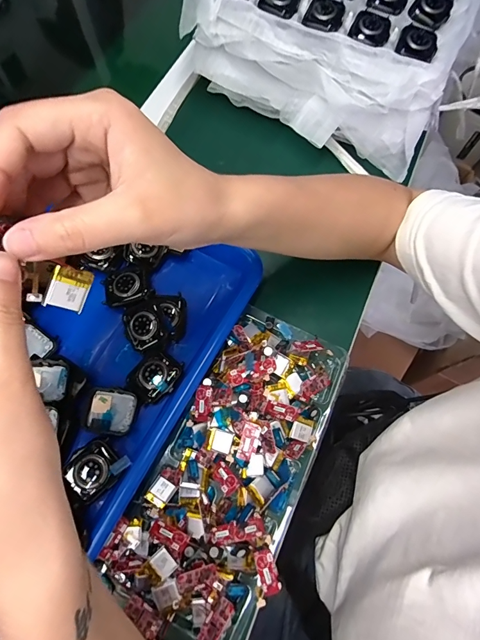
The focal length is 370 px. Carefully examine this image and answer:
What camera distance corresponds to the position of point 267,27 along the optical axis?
0.379m

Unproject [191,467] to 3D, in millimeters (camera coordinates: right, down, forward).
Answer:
(-38, 117, 294)

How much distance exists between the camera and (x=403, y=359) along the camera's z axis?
769mm

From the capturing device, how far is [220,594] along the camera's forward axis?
0.903ft

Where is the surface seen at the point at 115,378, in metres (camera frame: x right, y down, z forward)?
(-0.107, 0.050, 0.320)

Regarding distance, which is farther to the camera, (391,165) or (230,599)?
(391,165)

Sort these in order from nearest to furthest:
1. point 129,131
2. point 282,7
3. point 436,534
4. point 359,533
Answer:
point 129,131 < point 436,534 < point 359,533 < point 282,7

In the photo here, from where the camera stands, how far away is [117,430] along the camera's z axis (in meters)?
0.303

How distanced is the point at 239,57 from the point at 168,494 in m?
0.443

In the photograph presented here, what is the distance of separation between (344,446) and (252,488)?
0.157 m

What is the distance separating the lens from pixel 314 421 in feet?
1.079

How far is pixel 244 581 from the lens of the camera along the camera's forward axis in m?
0.283

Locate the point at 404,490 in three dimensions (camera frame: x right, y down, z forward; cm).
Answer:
(12.7, 13.1, 28.6)

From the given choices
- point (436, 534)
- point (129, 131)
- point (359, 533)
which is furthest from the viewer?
point (359, 533)

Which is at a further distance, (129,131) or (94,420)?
(94,420)

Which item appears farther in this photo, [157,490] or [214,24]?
[214,24]

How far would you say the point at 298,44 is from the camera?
37.8 cm

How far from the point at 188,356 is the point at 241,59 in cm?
33.0

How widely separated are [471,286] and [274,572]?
0.259m

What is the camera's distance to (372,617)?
0.241 metres

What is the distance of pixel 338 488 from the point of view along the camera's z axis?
1.311 ft

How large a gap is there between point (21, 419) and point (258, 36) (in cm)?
42.2

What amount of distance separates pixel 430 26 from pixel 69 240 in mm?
426
